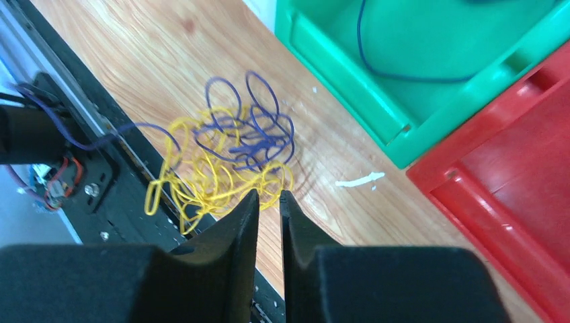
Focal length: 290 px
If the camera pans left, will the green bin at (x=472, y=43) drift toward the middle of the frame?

no

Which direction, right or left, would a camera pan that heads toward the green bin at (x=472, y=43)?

right

